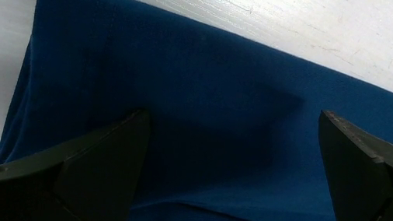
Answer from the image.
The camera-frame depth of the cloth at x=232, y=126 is 6 inches.
